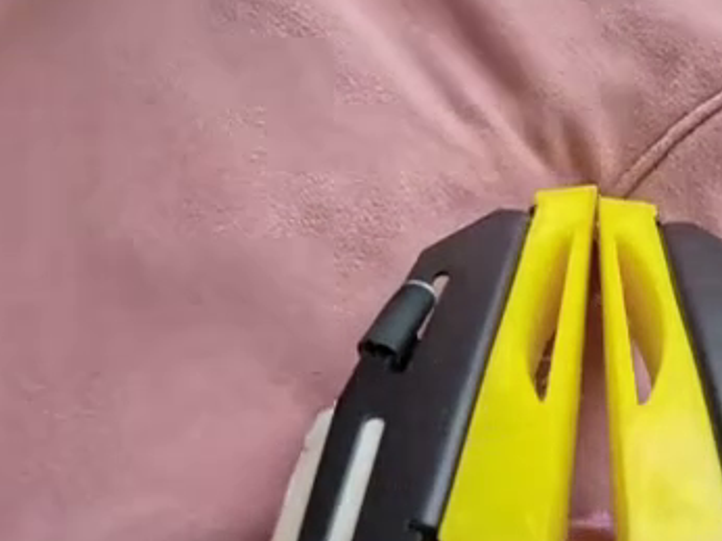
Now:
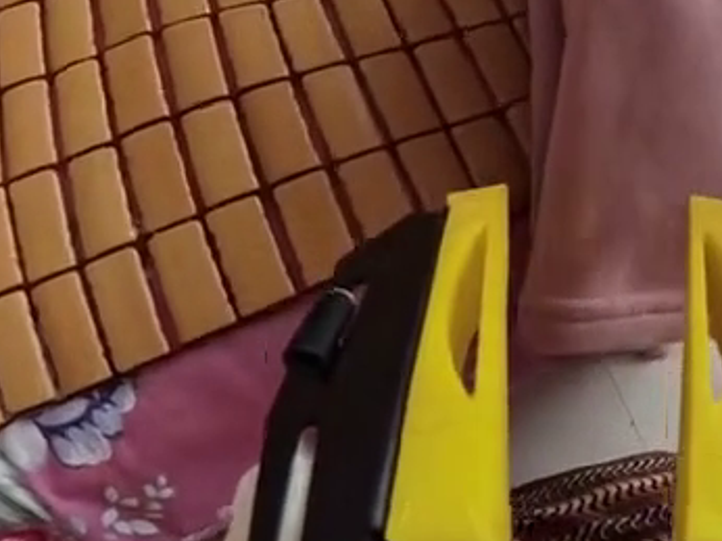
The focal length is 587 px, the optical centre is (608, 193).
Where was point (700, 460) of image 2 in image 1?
moved
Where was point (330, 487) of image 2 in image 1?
on the gripper
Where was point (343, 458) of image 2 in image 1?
on the gripper
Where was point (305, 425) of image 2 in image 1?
on the gripper
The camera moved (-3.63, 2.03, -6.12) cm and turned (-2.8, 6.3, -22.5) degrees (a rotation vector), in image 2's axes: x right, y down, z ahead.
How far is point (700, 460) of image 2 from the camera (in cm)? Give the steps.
In image 1: it moved, so can't triangulate
Depth ≈ 7.0 cm
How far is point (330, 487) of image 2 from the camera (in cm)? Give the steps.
In image 1: it moves with the camera, so can't triangulate
Depth ≈ 6.3 cm
